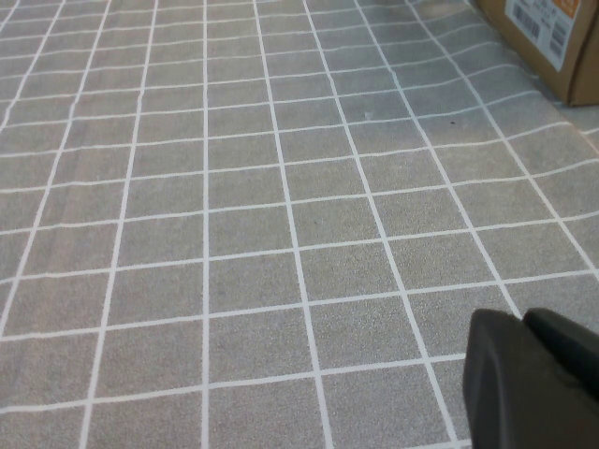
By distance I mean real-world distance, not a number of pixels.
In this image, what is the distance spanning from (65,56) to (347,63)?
236 millimetres

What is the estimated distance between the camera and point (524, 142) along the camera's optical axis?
35.9 centimetres

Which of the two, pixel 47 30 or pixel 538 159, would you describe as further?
pixel 47 30

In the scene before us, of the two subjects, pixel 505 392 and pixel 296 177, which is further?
pixel 296 177

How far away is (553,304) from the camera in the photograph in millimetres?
266

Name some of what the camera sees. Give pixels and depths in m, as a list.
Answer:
- printed label (551, 37): 0.394 m

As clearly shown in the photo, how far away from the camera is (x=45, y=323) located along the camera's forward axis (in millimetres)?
270

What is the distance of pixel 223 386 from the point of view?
24.1cm

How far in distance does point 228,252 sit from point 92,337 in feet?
0.259

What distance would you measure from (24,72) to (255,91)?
0.192 m

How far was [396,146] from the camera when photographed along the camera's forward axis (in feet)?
1.199

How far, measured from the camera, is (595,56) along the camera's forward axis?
362 millimetres

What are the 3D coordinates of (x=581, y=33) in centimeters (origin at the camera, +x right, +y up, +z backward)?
(17.9, 12.8, -35.8)

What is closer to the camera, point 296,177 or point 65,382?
point 65,382

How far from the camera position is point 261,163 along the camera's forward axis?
1.176ft

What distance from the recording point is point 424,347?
25.1 centimetres

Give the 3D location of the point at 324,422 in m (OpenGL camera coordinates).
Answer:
(0.011, -0.074, -0.227)

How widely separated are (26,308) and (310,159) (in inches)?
7.16
